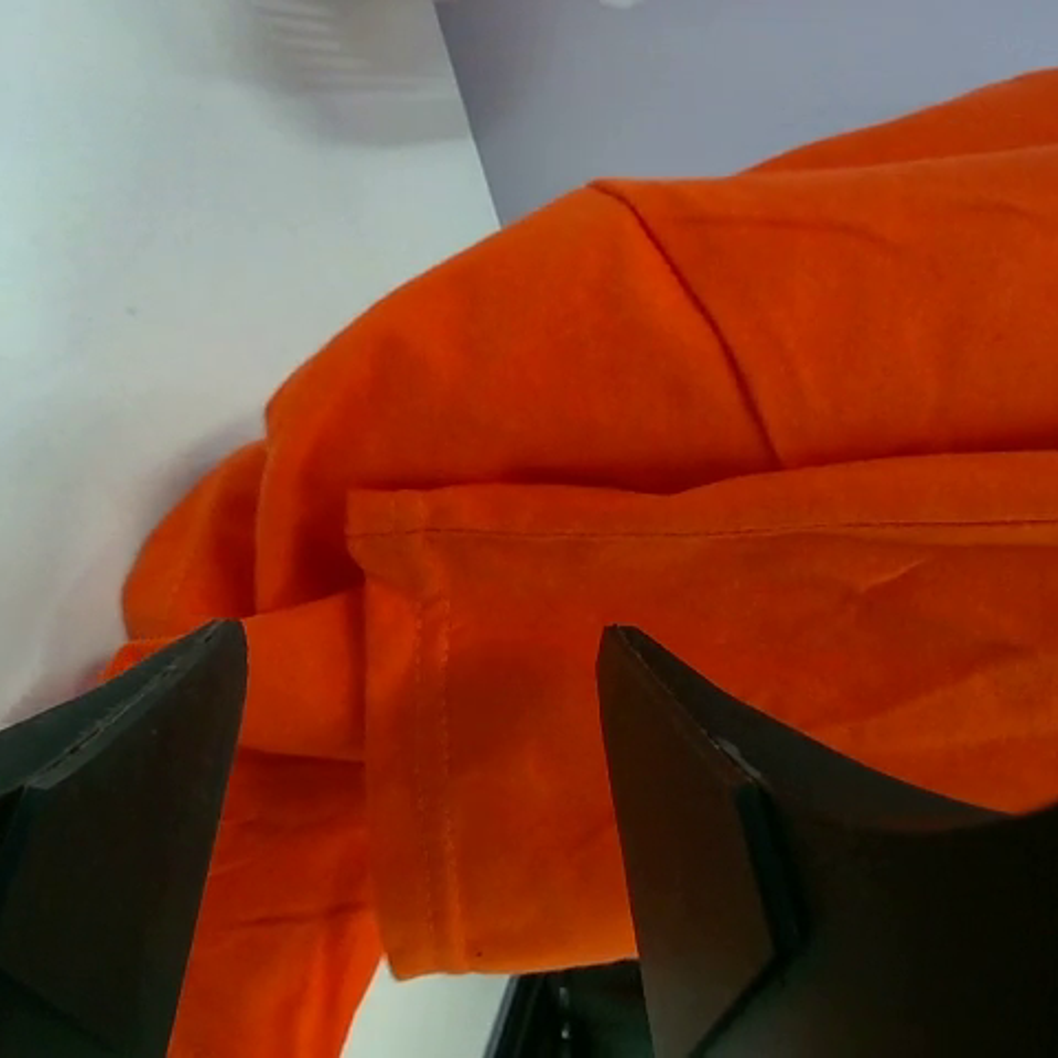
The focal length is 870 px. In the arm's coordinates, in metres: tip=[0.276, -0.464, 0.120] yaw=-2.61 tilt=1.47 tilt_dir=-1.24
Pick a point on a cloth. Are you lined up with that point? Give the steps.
Cloth: pixel (807, 417)
Spot straight below the gripper: (46, 700)
Gap right in the picture ≈ 0.000 m
Gap up in the picture ≈ 0.027 m
Picture right, in the arm's axes = (cos(yaw), sin(yaw)) = (cos(-2.61), sin(-2.61)) = (-0.862, -0.507)
Picture up, in the arm's axes = (-sin(yaw), cos(yaw)) = (0.507, -0.862)
Move = gap right × picture right + gap up × picture up = 0.000 × (-0.862, -0.507) + 0.027 × (0.507, -0.862) = (0.014, -0.023) m
New position = tip + move = (0.276, -0.464) + (0.014, -0.023) = (0.290, -0.487) m
Length of the move = √(0.014² + (-0.023)²) = 0.027 m
Lined up (within 0.02 m)? 0.027 ≥ 0.02, so no
